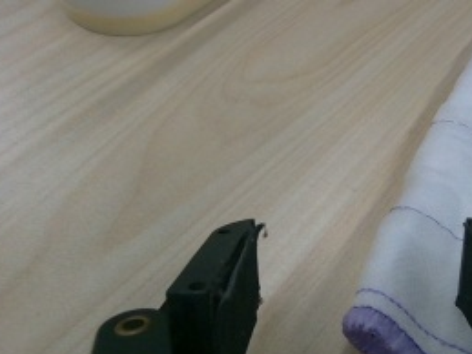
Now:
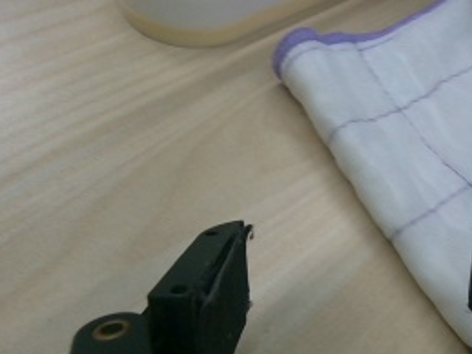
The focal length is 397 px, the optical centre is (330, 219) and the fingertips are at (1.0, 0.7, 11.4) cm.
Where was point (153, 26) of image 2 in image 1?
[98, 20]
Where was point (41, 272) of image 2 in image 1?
[23, 272]
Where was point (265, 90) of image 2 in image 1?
[219, 62]
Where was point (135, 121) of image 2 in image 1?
[94, 115]
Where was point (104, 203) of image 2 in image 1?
[75, 198]
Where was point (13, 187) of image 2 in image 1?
out of view
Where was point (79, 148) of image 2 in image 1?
[43, 150]
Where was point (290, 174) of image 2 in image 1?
[254, 139]
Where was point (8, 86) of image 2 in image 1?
out of view
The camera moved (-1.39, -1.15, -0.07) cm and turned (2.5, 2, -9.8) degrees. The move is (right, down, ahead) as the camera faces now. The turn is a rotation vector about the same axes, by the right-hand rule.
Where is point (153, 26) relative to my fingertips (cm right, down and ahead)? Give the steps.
In image 1: (98, 20)
Lens distortion: small
With the camera's turn undone = (98, 20) rotated by (-2.5, -2, 9.8) degrees = (121, 0)
Disparity in x = 121 − 153 = -32 px
Pixels from centre = 121 − 330 = -209 px
Depth = (focal length × move right − pixels from centre × move ahead) / disparity = (397 × (-1.39) − (-209) × (-0.07)) / (-32) = (-551.83 − 14.63) / (-32) = -566.46 / (-32) = 17.7 cm
Right of the camera = (x − centre x) × depth / focal length = (153 − 330) × 17.7 / 397 = -7.9 cm
Down from the camera = (y − centre y) × depth / focal length = (26 − 219) × 17.7 / 397 = -8.6 cm
Offset = (right, down, depth) − fingertips = (-7.9, -8.6, 17.7) − (1.0, 0.7, 11.4) = (-8.9, -9.3, 6.3) cm
If I closed now, would that point be between the fingertips? no
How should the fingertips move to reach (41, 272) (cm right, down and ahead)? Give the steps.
In image 1: (23, 272)
Lens distortion: small
With the camera's turn undone = (23, 272) rotated by (-2.5, -2, 9.8) degrees = (-7, 235)
Disparity in x = -7 − 41 = -48 px
Pixels from centre = -7 − 330 = -337 px
Depth = (focal length × move right − pixels from centre × move ahead) / disparity = (397 × (-1.39) − (-337) × (-0.07)) / (-48) = (-551.83 − 23.59) / (-48) = -575.42 / (-48) = 12.0 cm
Right of the camera = (x − centre x) × depth / focal length = (41 − 330) × 12.0 / 397 = -8.7 cm
Down from the camera = (y − centre y) × depth / focal length = (272 − 219) × 12.0 / 397 = 1.6 cm
Offset = (right, down, depth) − fingertips = (-8.7, 1.6, 12.0) − (1.0, 0.7, 11.4) = (-9.7, 0.9, 0.6) cm
If I closed now, would that point be between the fingertips? no
